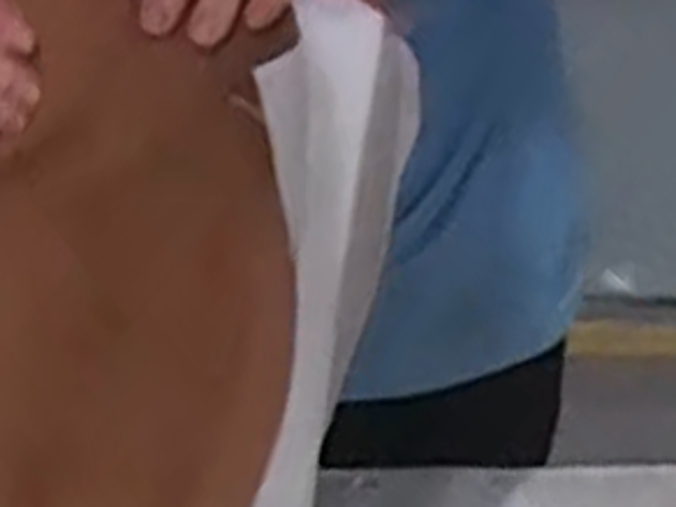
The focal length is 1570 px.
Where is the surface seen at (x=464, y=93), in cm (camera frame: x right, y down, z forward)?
(8.2, -10.4, 104.8)

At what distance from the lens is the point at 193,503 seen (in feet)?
2.923

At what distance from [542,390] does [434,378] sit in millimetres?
97

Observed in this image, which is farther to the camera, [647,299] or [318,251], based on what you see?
[647,299]

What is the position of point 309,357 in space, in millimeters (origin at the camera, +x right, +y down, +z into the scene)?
(-15, 55, 824)

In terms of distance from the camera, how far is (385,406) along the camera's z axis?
1.115 meters

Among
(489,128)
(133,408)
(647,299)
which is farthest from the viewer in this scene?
(647,299)

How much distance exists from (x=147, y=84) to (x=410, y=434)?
0.426 meters

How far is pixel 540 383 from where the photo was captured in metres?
1.169

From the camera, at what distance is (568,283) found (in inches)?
45.47

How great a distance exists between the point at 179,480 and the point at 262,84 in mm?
268

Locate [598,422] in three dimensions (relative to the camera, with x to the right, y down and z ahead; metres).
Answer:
(0.391, 0.255, 2.392)

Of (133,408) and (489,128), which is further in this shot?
(489,128)

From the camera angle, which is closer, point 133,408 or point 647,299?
point 133,408

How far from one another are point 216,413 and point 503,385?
0.356m

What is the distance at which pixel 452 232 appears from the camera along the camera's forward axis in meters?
1.092

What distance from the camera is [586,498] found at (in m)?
1.081

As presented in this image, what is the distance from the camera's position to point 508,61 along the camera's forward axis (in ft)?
3.450

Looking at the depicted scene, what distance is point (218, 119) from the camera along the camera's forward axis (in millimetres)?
795

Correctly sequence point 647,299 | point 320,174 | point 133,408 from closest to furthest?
point 320,174, point 133,408, point 647,299

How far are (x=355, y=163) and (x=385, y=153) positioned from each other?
0.089 ft

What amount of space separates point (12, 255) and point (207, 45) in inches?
6.30

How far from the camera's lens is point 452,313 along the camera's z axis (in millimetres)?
1114
